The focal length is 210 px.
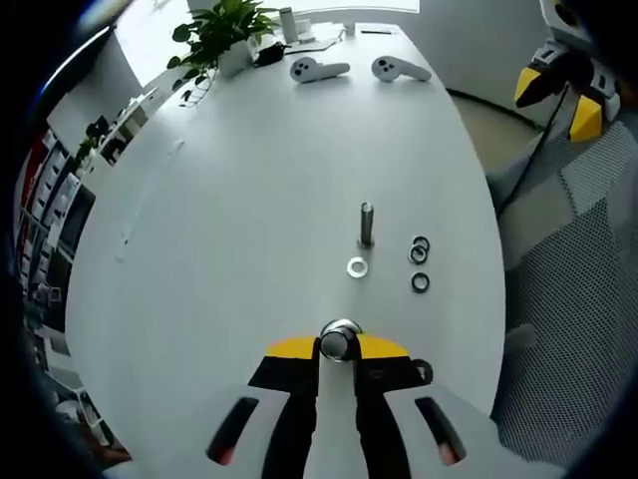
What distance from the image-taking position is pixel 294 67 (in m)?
0.346

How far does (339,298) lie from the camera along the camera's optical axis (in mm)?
186

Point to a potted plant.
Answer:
(221, 30)

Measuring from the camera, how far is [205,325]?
187mm

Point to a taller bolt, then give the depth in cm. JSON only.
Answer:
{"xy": [366, 224], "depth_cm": 16.4}

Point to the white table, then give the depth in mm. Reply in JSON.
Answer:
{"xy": [249, 201], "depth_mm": 244}

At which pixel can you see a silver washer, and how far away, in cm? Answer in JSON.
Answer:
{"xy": [357, 266], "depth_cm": 19.6}

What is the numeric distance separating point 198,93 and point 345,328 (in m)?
0.884

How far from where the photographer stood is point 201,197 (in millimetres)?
262

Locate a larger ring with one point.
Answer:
[425,373]

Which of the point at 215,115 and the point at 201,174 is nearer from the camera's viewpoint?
the point at 201,174

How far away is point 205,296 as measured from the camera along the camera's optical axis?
0.200m

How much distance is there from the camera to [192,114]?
421 millimetres

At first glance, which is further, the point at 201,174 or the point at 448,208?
the point at 201,174

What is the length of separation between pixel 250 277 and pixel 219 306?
49mm

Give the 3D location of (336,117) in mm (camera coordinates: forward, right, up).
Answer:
(297, 3, 202)

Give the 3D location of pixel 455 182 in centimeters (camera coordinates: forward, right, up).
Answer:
(22.3, 14.9, 7.6)

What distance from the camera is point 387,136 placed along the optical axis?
266 mm

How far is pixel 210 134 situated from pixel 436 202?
1.399 ft

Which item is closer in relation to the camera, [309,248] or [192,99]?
[309,248]

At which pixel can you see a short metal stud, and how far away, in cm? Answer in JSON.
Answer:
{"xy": [340, 339], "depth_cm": 12.1}

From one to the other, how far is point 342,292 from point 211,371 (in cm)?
16.6

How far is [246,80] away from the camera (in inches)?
18.02
